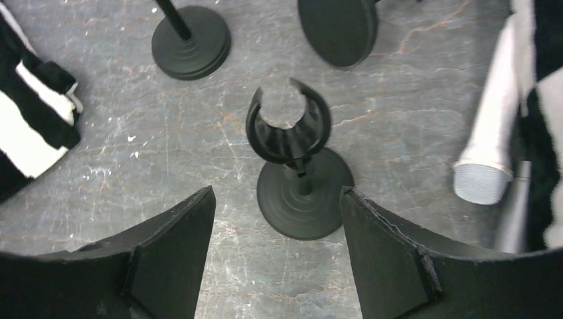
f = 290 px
From where this photo was taken, how far away is the white stick microphone at (x=494, y=126)?
~295 mm

Say the depth of the point at (x=242, y=98).
~376 mm

Give me the range from the camera to the point at (x=28, y=223).
~371 mm

How far does the camera sit from the empty clip at (x=290, y=133)?
~148 mm

the point at (x=376, y=234) vs the point at (x=277, y=117), which is further away
The point at (x=277, y=117)

What distance separates the point at (x=233, y=96) from the camera?
~378 mm

From the camera, how far is the point at (x=430, y=209)?
~316 mm

Find the depth of the point at (x=487, y=209).
~309 mm

